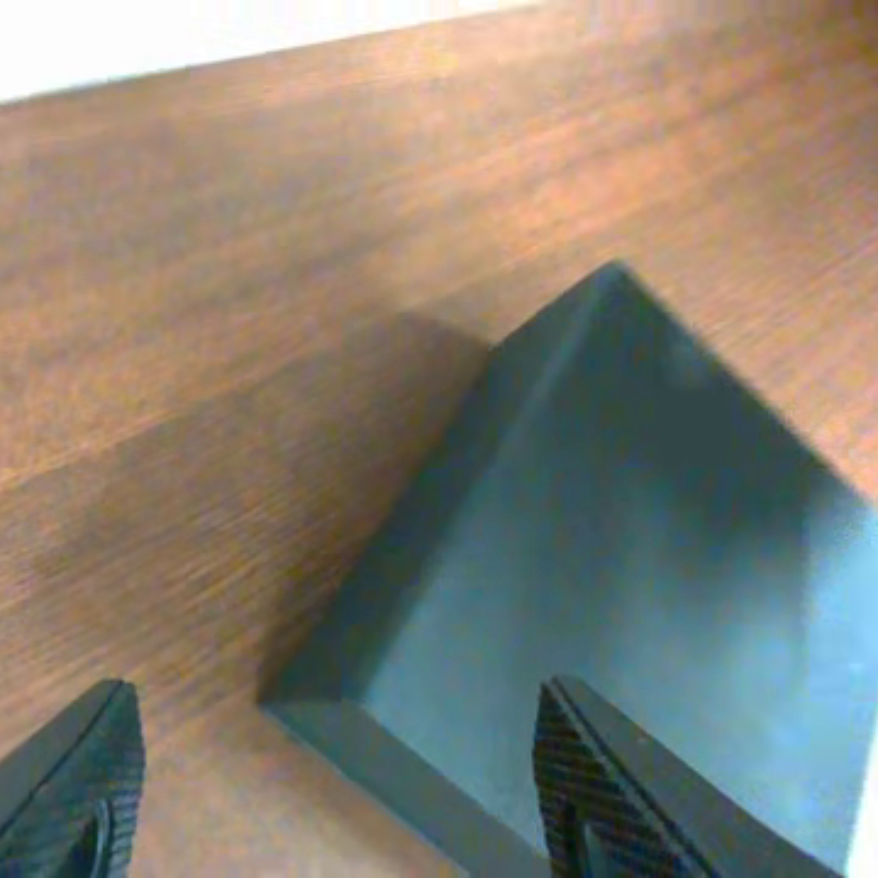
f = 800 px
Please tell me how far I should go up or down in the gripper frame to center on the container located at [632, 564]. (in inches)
down by 3.1in
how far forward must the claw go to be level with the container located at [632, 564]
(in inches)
5.7in
